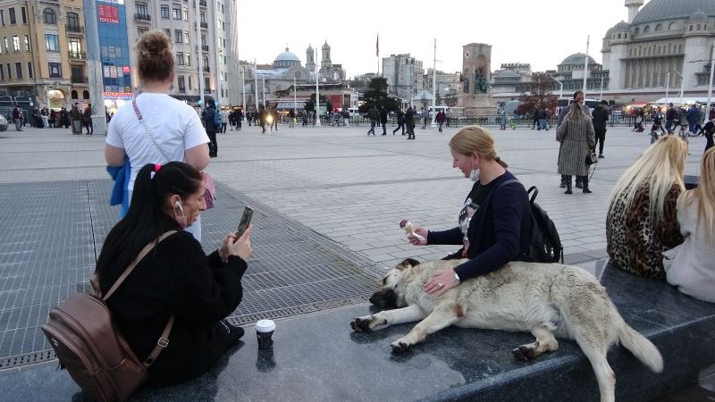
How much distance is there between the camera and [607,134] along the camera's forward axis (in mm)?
30531

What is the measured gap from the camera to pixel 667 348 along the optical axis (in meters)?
3.28

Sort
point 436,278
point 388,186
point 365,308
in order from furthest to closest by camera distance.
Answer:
1. point 388,186
2. point 365,308
3. point 436,278

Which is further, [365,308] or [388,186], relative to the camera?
[388,186]

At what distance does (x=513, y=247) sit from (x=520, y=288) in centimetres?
24

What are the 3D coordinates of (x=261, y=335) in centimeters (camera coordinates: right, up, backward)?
(-56, -78, -300)

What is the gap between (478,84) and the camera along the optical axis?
5184 cm

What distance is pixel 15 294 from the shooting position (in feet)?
14.5

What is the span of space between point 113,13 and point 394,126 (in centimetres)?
2250

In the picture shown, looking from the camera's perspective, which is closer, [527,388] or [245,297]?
[527,388]

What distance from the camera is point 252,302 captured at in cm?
428

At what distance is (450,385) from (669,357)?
67.4 inches

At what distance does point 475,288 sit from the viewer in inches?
120

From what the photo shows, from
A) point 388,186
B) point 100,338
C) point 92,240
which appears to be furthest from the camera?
point 388,186

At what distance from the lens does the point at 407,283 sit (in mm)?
3338

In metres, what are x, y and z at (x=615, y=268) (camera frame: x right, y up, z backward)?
(2.20, -0.57, -4.39)

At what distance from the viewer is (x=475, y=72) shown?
168 ft

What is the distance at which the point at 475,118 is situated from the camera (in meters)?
49.2

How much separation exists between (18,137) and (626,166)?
1096 inches

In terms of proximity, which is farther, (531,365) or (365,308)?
(365,308)

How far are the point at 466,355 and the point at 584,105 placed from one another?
790 cm

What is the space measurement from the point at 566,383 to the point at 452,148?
60.2 inches

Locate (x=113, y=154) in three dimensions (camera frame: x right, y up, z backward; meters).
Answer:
(-1.60, 0.30, -3.37)
